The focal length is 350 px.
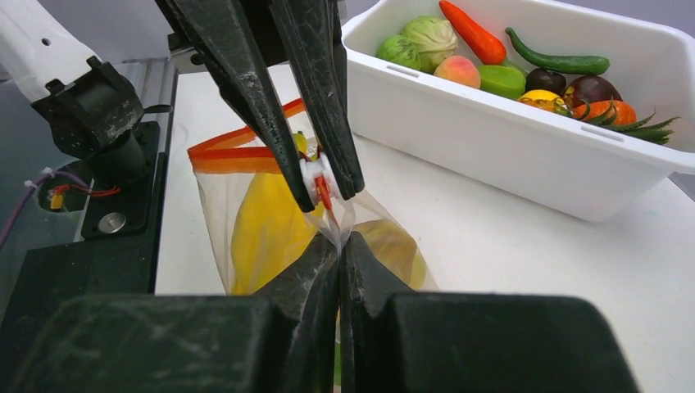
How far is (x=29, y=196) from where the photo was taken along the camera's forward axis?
445mm

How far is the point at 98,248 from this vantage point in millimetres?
401

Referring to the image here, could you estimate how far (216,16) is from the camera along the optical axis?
0.336 feet

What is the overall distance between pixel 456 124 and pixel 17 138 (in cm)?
61.0

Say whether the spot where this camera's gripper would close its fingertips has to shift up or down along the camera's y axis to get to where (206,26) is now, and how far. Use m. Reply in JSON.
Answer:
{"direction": "up", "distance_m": 0.068}

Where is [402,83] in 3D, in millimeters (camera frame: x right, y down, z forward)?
(64, -125, 396)

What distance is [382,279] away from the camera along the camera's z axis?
0.092 m

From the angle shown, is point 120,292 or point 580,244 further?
point 580,244

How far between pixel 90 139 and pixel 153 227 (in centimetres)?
11.8

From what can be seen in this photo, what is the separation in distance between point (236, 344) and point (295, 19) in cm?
9.6

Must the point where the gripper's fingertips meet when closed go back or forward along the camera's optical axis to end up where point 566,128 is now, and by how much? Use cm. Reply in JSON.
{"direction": "forward", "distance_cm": 19.3}

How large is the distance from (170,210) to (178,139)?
0.132 m

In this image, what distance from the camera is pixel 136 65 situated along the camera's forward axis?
0.641m

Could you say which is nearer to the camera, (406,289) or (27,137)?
(406,289)

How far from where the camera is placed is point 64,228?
417 millimetres

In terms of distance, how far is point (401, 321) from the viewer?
0.038m

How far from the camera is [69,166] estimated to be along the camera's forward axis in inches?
18.72

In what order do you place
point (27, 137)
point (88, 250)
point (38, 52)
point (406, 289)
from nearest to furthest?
point (406, 289)
point (38, 52)
point (88, 250)
point (27, 137)

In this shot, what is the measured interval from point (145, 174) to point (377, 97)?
32.0cm

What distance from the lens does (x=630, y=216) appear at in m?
0.459

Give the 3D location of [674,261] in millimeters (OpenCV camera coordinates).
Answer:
(393, 80, 418)

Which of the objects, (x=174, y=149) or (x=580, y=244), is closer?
(x=580, y=244)

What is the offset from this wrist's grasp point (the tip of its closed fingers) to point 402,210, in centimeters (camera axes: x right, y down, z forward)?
(7.5, 0.2, 30.3)

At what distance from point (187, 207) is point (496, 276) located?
38.1cm

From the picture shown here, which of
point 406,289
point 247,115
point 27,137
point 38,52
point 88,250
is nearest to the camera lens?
point 406,289

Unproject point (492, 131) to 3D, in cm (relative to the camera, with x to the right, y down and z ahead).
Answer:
(16.7, -7.2, 39.8)

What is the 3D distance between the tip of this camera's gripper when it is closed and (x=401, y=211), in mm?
310
